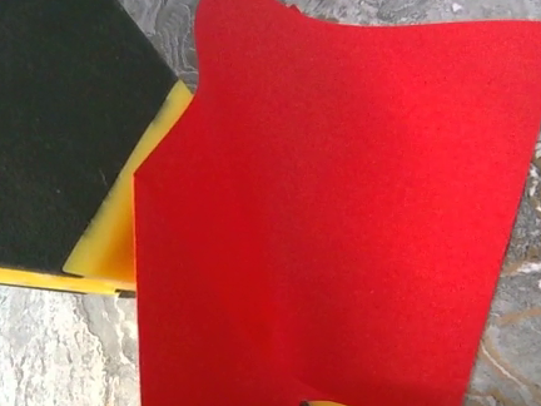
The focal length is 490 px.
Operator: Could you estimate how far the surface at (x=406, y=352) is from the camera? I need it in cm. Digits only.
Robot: 10.1
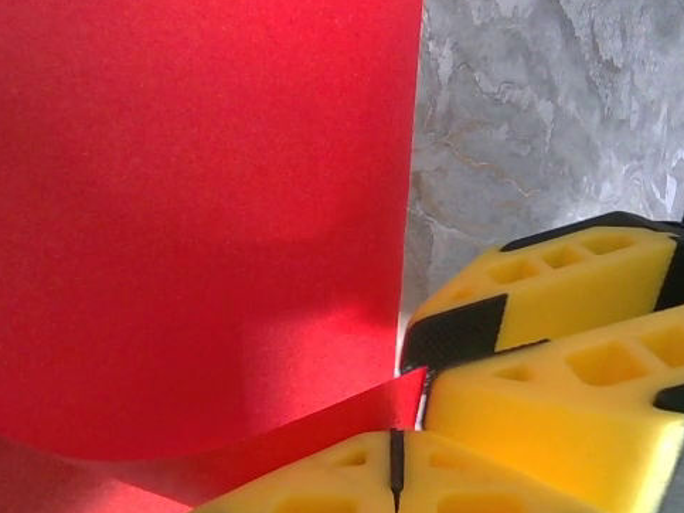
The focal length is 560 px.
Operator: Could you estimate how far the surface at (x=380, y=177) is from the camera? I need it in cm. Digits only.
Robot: 12.2
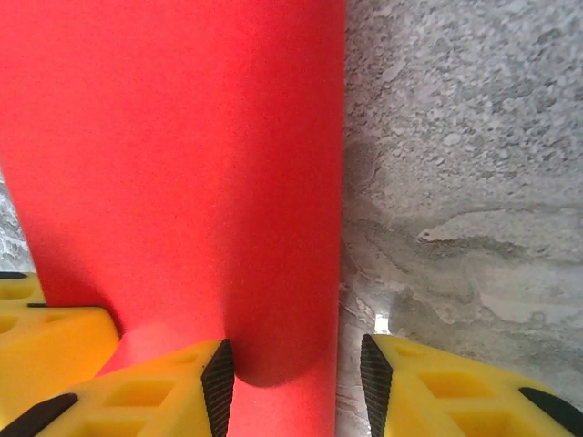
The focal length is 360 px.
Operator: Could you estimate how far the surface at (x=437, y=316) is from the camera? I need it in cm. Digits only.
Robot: 9.1
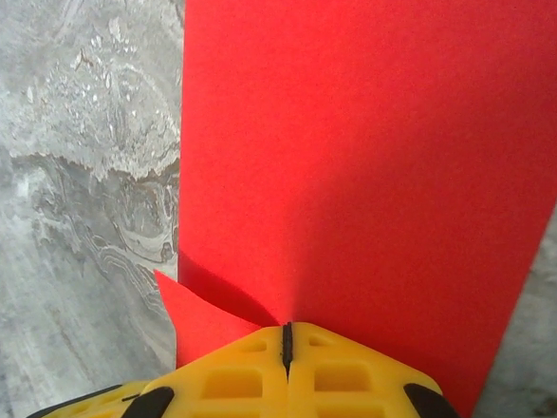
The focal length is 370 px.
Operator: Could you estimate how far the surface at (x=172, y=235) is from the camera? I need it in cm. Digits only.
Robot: 13.3
